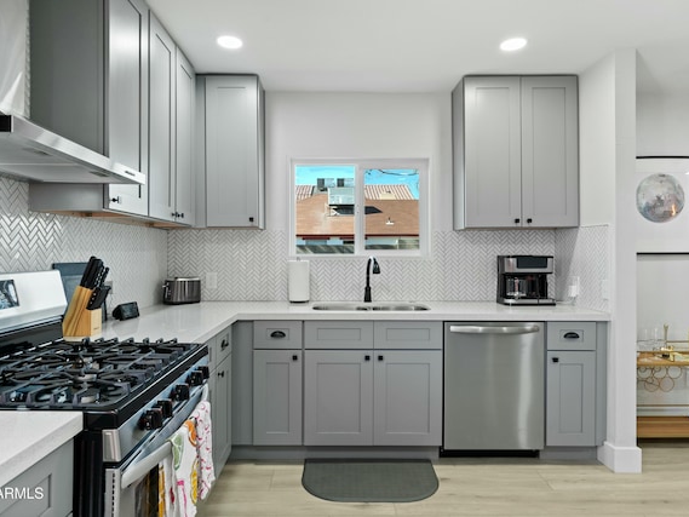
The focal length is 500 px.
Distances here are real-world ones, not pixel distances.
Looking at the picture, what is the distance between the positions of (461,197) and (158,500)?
105 inches

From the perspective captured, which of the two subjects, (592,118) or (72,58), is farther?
(592,118)

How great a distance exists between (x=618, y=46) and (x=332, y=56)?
1.66 meters

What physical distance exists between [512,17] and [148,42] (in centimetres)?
184

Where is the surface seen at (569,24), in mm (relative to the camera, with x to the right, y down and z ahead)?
(1188, -1232, 2638)

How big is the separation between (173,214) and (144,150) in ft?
1.77

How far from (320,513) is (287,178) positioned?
7.41 feet

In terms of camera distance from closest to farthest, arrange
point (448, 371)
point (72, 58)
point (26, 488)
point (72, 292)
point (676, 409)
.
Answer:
point (26, 488)
point (72, 58)
point (72, 292)
point (448, 371)
point (676, 409)

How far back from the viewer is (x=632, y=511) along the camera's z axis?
247 cm

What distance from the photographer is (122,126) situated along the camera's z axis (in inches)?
84.8

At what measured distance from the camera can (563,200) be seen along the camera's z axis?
3.39 meters

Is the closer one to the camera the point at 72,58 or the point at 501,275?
the point at 72,58

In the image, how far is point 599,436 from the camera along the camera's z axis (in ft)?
9.95

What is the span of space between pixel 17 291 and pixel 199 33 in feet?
5.50

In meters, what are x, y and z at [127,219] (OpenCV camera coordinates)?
(-1.17, -0.21, 2.69)

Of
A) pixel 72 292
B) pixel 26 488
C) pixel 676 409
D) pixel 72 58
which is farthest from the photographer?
pixel 676 409

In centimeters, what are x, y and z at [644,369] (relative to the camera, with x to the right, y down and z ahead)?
(223, 83, 372)

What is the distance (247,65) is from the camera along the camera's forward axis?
3214mm

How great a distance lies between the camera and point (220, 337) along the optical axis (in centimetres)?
266

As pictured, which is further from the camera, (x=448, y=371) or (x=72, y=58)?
(x=448, y=371)

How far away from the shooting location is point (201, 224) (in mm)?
3366

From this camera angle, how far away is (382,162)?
379cm

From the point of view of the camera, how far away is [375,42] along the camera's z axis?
285 centimetres
